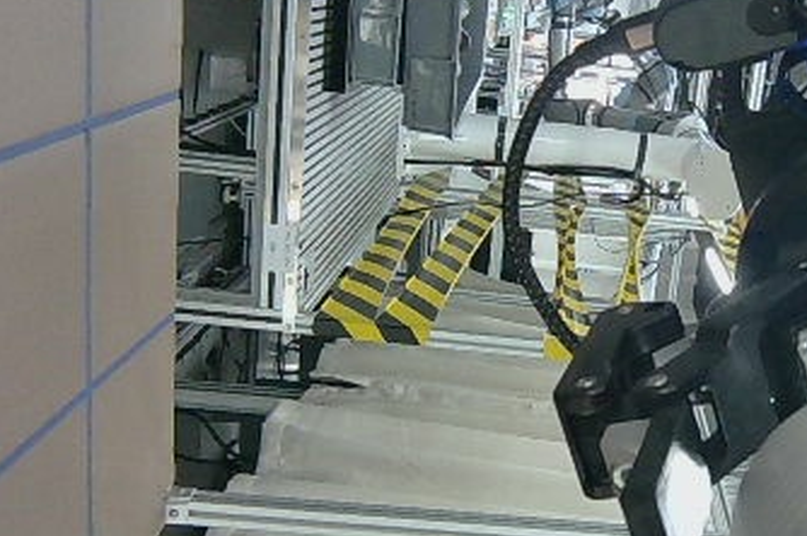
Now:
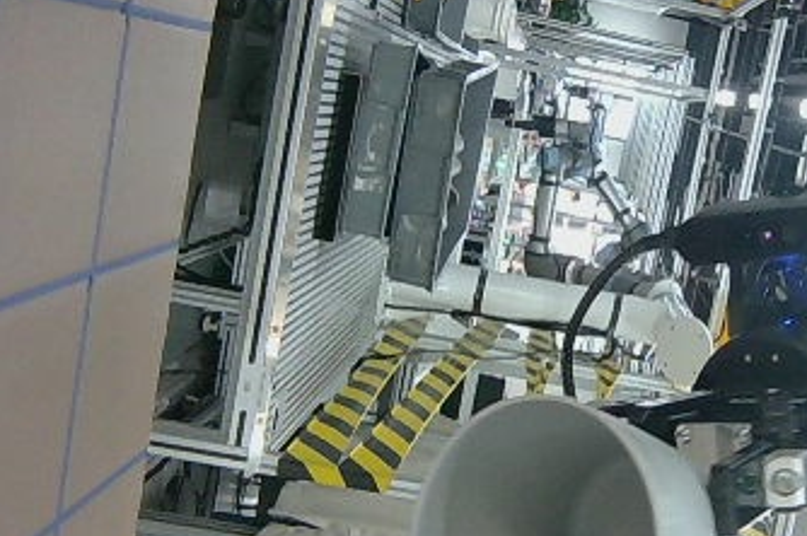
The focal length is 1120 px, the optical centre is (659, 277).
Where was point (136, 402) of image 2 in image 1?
[156, 262]
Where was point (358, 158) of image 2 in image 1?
[362, 1]
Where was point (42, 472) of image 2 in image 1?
[63, 338]
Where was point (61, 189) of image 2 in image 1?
[40, 32]
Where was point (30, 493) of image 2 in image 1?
[54, 361]
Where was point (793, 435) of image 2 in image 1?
moved
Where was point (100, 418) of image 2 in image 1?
[119, 281]
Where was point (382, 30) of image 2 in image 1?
out of view
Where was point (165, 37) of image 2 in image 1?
out of view
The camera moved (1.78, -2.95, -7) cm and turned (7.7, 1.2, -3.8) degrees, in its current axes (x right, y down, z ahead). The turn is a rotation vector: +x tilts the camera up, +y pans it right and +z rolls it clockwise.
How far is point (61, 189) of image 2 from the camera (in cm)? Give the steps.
Same point in image 1: (40, 32)
Lens distortion: small
With the camera's turn undone = (40, 32) rotated by (-7.7, -1.2, 3.8) degrees = (36, 144)
Disparity in y = 144 - 189 = -45 px
Pixels from centre = 144 - 277 = -133 px
Depth = (focal length * move down - pixels from centre * move ahead) / disparity = (1120 * (-2.95) - (-133) * (-7)) / (-45) = (-3304 - 931) / (-45) = -4235 / (-45) = 94.1 cm
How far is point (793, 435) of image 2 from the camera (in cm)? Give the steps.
Same point in image 1: it moved, so can't triangulate
Depth ≈ 38.8 cm
